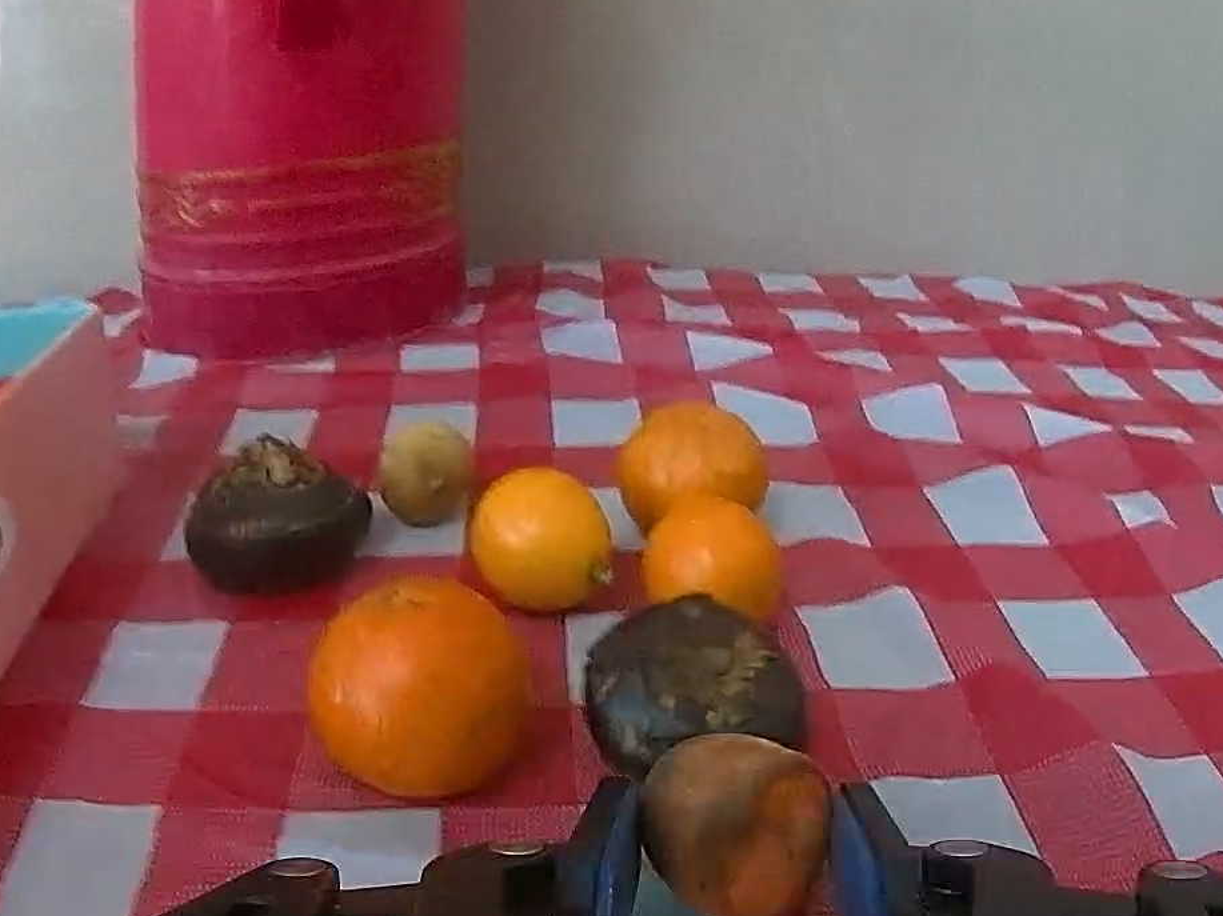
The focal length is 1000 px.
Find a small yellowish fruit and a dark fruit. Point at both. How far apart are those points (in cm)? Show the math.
Small yellowish fruit: at (426, 475), depth ≈ 25.3 cm
Dark fruit: at (695, 682), depth ≈ 17.7 cm
Offset across the image ≈ 8.6 cm
Depth offset = 25.3 − 17.7 = 7.6 cm
Total distance = √(offset across the image² + depth offset²) = √(8.6² + 7.6²) = 11.5 cm
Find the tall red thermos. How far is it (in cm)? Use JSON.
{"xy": [306, 6], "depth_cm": 28.2}
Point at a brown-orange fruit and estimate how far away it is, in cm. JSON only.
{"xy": [735, 826], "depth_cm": 12.7}
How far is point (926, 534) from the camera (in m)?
0.280
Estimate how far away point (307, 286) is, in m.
0.344
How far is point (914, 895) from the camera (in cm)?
10.2
